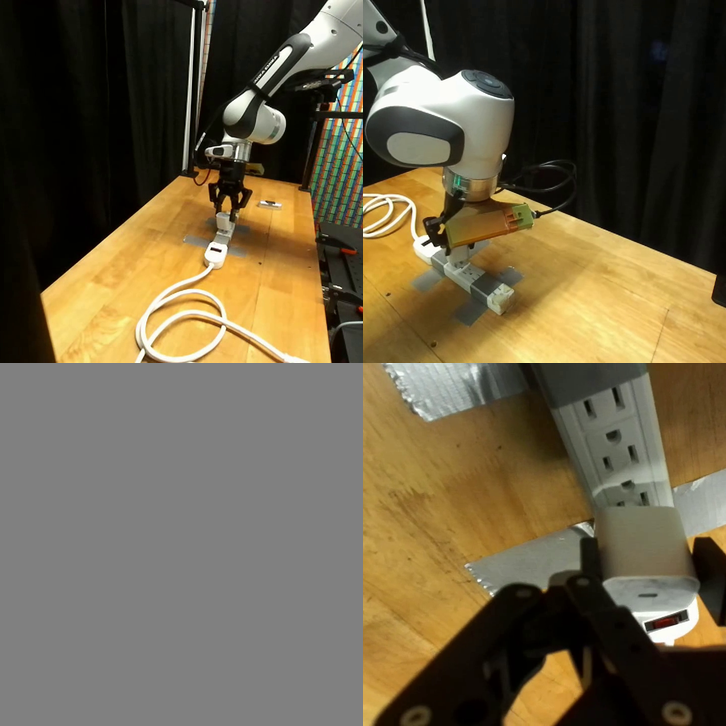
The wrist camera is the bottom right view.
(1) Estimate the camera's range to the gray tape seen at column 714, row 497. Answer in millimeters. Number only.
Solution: 233
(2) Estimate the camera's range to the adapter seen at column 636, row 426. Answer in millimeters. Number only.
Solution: 165
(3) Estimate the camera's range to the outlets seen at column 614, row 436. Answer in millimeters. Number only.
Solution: 173
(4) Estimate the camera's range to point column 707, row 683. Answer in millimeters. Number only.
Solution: 80
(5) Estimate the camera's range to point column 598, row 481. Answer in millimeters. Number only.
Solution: 185
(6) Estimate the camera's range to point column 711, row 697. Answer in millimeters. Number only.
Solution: 76
